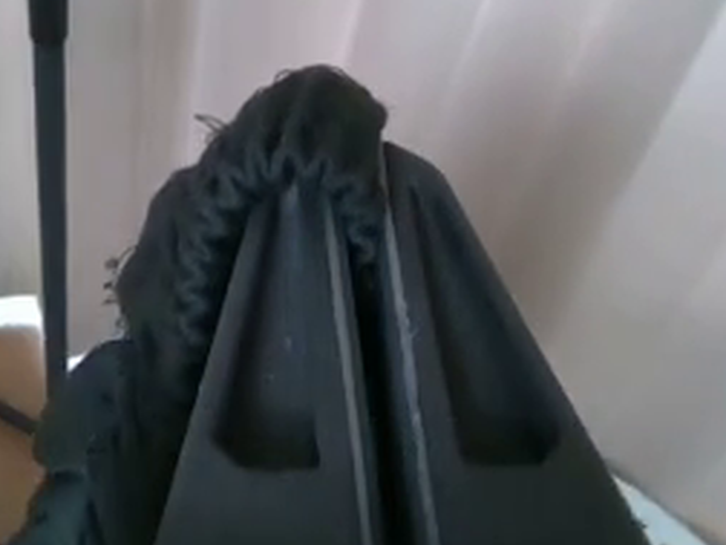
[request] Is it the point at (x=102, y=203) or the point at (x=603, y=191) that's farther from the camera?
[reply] point at (x=102, y=203)
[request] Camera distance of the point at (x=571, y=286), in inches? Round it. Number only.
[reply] 34
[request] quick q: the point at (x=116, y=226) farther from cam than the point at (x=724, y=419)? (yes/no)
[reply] Yes.
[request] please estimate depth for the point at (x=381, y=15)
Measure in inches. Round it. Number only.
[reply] 32
